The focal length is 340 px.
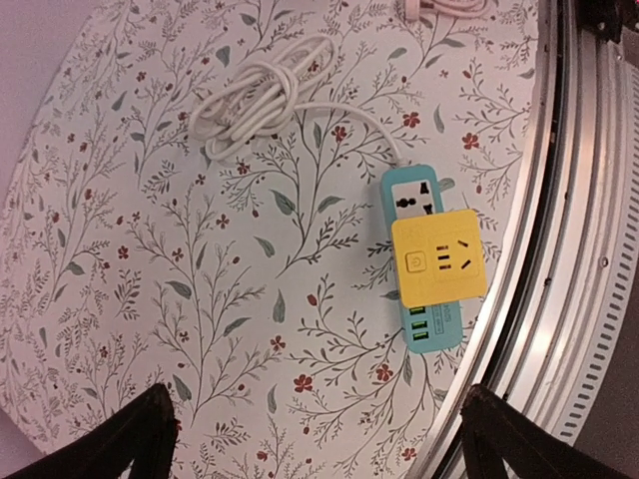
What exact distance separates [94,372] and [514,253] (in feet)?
1.64

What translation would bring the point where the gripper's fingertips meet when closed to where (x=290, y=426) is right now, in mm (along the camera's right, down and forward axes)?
(-27, 138, 209)

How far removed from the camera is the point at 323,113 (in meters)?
0.33

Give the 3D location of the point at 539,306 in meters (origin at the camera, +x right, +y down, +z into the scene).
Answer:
(0.215, 0.070, 0.276)

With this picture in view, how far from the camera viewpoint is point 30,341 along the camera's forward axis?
37.2 centimetres

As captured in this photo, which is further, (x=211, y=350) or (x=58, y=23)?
(x=58, y=23)

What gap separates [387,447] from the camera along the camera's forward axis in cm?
28.3

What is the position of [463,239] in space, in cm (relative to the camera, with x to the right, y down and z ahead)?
(9.7, 0.4, 21.0)

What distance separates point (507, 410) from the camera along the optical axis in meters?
0.07

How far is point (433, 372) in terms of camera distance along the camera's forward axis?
28.6 centimetres

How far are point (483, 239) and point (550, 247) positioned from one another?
7.5 cm

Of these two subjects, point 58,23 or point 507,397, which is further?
point 58,23

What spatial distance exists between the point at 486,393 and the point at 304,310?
0.786 ft

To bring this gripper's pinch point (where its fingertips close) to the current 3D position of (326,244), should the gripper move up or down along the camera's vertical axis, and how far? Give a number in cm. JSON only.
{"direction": "up", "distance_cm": 4.3}

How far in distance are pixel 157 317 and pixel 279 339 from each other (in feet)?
0.46

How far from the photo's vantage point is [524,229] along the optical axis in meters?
0.29

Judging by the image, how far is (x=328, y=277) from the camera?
313mm

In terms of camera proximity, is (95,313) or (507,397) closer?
(507,397)

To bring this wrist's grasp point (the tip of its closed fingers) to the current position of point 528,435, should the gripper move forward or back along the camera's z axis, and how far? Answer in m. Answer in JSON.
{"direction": "back", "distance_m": 0.033}

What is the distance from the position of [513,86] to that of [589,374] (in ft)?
1.04

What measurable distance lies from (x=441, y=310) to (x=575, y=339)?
0.16 metres

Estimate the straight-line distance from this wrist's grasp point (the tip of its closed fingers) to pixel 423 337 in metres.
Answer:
0.20

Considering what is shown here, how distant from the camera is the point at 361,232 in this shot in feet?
1.03

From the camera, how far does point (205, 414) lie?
31.6cm

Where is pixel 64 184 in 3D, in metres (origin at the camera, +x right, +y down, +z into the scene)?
(-0.355, -0.070, 0.386)

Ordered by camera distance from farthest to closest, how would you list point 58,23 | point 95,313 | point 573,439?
1. point 58,23
2. point 95,313
3. point 573,439

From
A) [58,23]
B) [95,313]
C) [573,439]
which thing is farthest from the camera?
[58,23]
